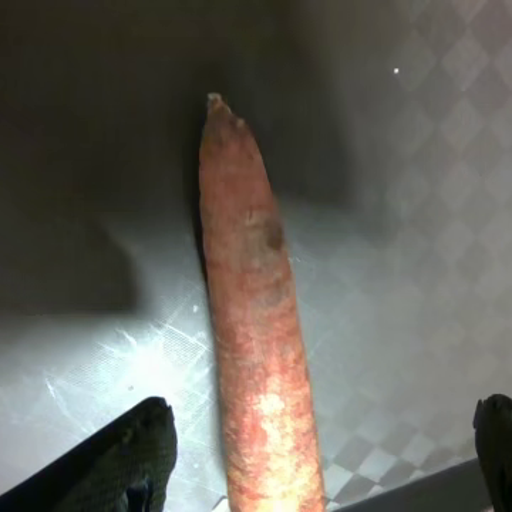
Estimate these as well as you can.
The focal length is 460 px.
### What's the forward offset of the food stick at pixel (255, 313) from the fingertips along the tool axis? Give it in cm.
1.8 centimetres

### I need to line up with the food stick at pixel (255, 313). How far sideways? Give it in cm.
1.4 centimetres to the left

